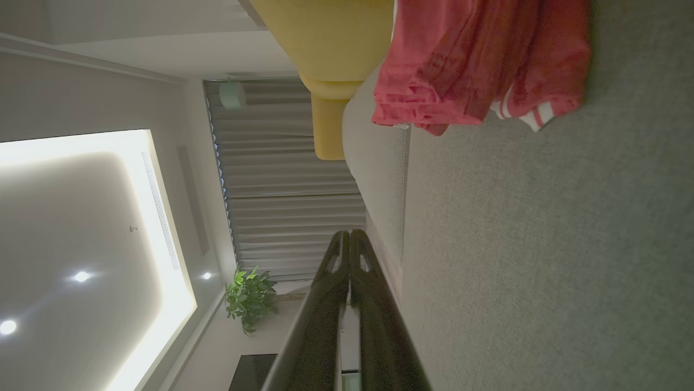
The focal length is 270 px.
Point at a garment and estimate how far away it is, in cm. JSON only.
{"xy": [476, 59], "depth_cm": 11.9}
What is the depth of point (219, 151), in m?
3.615
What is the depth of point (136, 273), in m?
2.264
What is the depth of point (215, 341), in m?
3.099
